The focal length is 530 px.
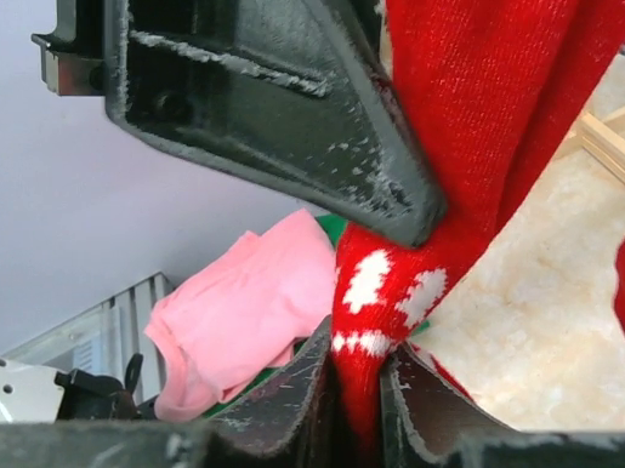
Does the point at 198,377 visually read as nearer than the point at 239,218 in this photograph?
Yes

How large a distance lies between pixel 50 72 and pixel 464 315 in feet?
1.442

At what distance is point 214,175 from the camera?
68.4 cm

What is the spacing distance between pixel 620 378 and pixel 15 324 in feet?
2.341

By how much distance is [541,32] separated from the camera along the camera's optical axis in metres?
0.091

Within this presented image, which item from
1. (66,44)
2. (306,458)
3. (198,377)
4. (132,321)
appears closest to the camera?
(306,458)

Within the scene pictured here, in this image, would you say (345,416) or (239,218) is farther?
(239,218)

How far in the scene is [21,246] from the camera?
0.667 metres

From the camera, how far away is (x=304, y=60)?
0.103 meters

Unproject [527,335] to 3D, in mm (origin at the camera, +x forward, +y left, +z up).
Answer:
(454, -195, -92)

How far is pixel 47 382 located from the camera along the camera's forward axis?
40.6 cm

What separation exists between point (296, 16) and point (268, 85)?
0.049ft

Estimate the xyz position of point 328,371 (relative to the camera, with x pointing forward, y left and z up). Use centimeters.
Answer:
(10.3, -0.3, -2.7)

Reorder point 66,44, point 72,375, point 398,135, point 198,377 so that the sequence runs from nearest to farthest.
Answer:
point 398,135 < point 66,44 < point 72,375 < point 198,377

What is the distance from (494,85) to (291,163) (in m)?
0.043

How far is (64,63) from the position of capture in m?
0.126

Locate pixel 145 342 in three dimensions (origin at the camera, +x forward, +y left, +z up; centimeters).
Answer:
(64.9, 19.8, -13.0)

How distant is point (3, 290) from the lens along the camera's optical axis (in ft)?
2.268

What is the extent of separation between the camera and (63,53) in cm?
12.6

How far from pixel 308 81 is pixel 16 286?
2.301 ft

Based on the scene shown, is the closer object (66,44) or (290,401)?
(290,401)

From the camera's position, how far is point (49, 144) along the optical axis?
2.004 ft

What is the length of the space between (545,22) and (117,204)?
0.642m
